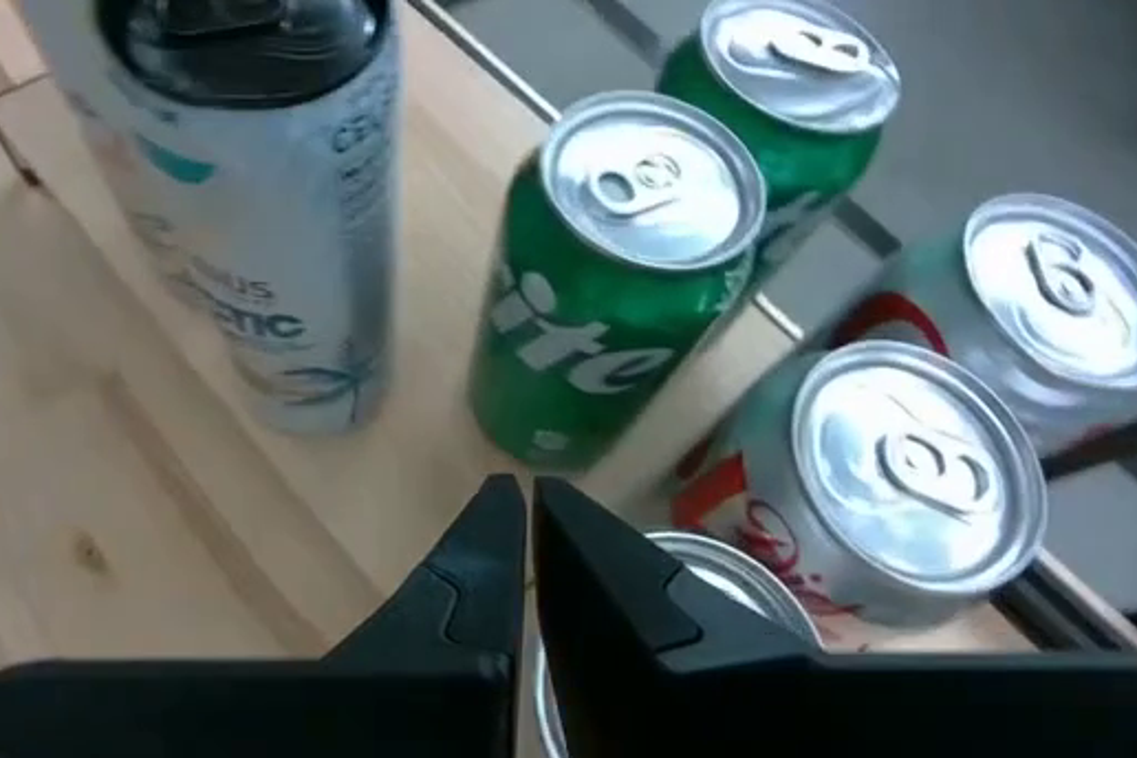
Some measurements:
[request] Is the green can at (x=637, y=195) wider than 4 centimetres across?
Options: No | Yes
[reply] Yes
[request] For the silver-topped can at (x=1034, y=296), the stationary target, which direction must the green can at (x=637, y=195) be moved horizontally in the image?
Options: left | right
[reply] right
